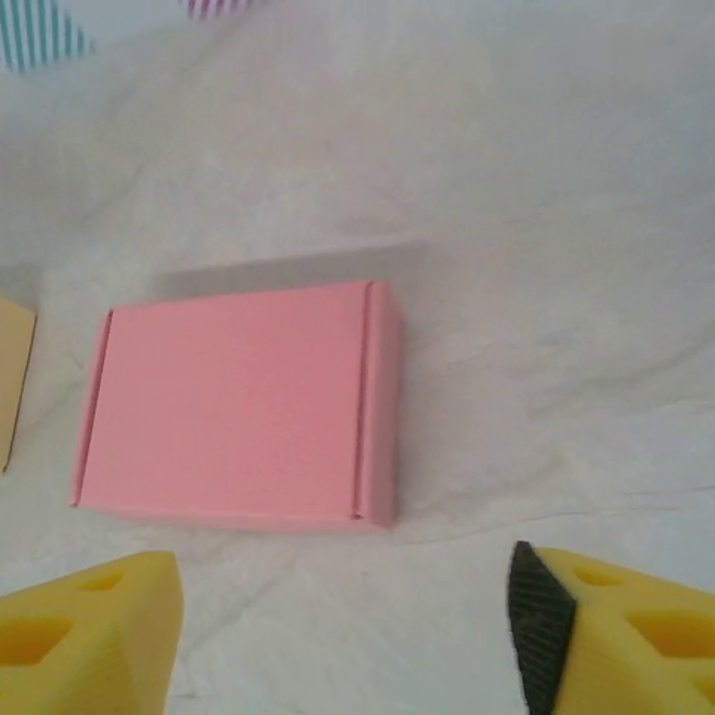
For alignment with the pink paper box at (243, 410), would you move the gripper left or right? Answer: left
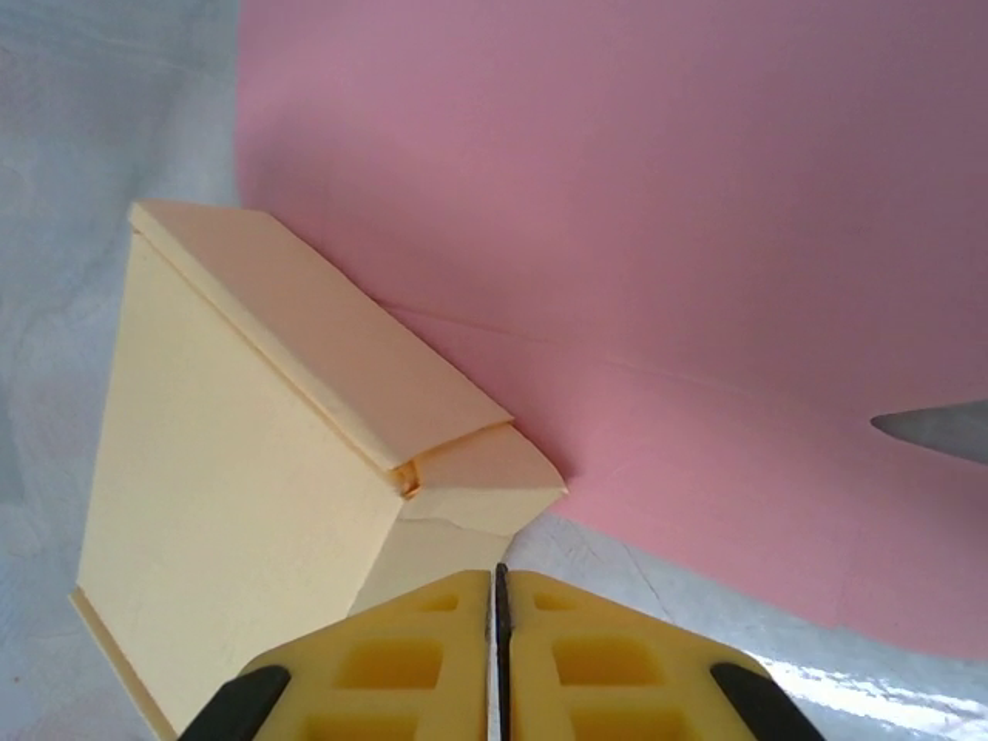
For alignment with the cream paper box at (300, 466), would you move the gripper left or right? Answer: left
